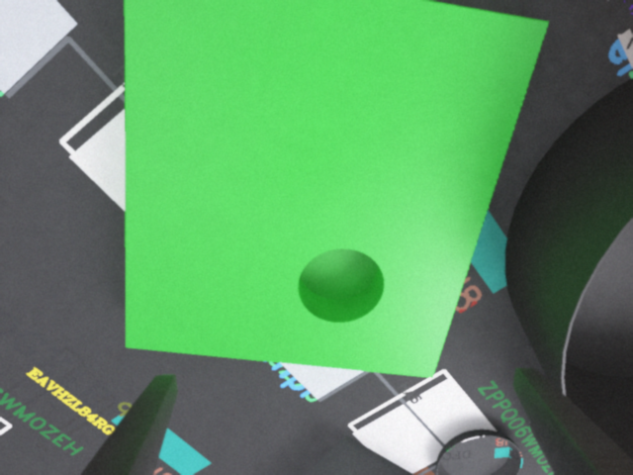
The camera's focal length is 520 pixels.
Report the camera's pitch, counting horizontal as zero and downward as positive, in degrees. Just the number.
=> 64
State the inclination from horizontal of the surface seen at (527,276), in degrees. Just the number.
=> 85
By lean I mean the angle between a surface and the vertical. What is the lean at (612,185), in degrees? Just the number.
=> 4
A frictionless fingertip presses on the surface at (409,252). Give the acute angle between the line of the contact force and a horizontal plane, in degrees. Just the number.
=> 90
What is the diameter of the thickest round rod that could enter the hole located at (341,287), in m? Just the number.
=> 0.048
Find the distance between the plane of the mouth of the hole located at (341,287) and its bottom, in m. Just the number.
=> 0.025
